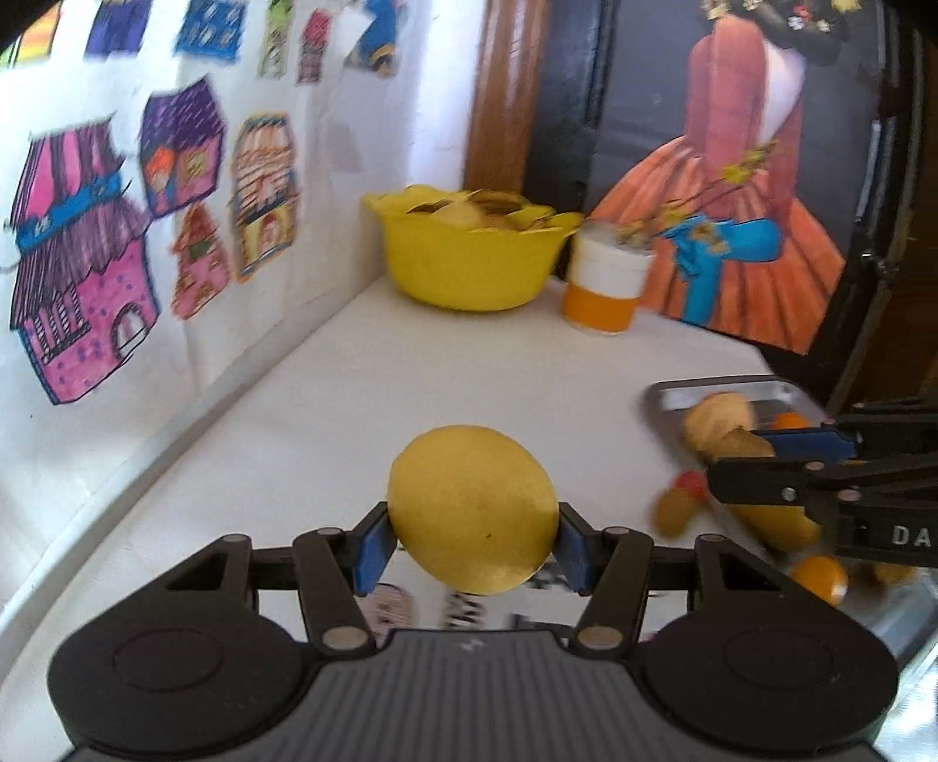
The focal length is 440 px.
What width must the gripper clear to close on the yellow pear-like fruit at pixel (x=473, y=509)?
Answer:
I'd say 2.2 inches.
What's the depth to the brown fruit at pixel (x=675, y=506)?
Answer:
Roughly 8.3 inches from the viewpoint.
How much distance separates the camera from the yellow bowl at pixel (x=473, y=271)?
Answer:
The depth is 14.2 inches.
